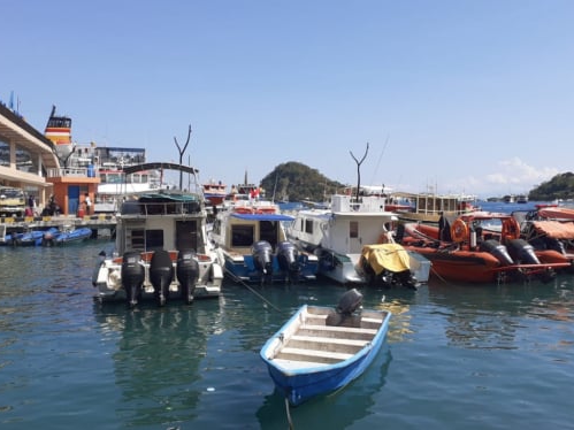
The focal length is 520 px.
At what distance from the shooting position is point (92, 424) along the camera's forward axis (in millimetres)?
7897

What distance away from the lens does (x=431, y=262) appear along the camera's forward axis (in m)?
22.1

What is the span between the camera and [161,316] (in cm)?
1460

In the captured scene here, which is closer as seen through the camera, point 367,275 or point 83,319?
point 83,319

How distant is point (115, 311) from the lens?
15.2 metres

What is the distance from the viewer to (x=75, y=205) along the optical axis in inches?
1913

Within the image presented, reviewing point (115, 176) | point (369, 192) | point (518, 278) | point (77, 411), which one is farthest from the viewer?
point (115, 176)

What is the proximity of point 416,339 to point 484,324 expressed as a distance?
2875 mm

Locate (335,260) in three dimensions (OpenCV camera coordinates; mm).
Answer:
(1916, 1814, 20734)

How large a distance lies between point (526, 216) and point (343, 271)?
63.8 feet

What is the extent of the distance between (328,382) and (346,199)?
13883 mm

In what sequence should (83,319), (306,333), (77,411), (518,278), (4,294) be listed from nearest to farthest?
1. (77,411)
2. (306,333)
3. (83,319)
4. (4,294)
5. (518,278)

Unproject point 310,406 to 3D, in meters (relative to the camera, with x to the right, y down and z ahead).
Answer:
(0.37, 3.14, 8.50)

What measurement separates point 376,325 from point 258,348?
2769 millimetres

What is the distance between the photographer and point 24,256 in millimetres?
28188

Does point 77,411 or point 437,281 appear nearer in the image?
point 77,411

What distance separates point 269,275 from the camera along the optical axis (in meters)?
19.6

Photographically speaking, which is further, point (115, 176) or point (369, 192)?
point (115, 176)

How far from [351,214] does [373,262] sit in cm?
275

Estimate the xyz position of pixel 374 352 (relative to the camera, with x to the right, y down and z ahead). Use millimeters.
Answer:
(1680, 2653, 10071)

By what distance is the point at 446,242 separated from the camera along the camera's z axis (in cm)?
2533

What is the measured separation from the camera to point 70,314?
1487cm

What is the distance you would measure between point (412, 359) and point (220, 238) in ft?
48.6
